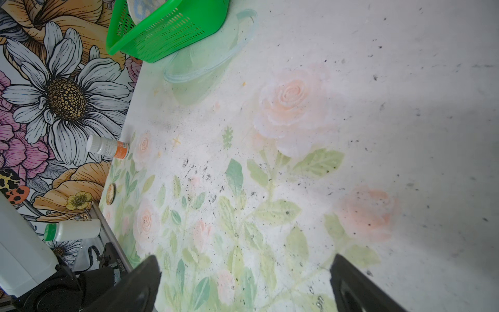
Input: What gripper opening do I need for the white bottle at x=70, y=230?
Output: 51 millimetres
Input: Of the two, the green basket and the white bottle at x=70, y=230, which one is farther back?
Output: the white bottle
